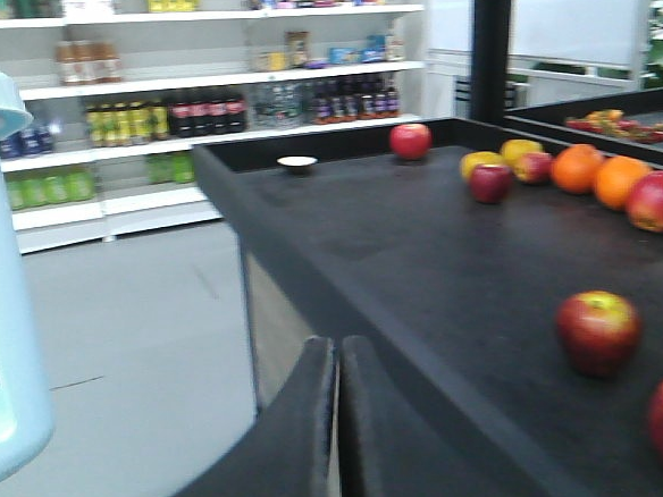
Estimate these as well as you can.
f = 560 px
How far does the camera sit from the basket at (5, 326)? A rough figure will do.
0.2m
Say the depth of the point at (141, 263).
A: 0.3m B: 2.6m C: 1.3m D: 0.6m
B
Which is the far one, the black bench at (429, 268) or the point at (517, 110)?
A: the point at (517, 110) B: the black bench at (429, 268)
A
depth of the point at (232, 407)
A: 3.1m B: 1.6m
B
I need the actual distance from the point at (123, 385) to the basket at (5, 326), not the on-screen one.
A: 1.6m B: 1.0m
A
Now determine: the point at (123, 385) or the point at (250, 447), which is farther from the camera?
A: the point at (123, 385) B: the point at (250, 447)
A
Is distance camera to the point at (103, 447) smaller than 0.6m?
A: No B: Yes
A
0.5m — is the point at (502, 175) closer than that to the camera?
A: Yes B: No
B
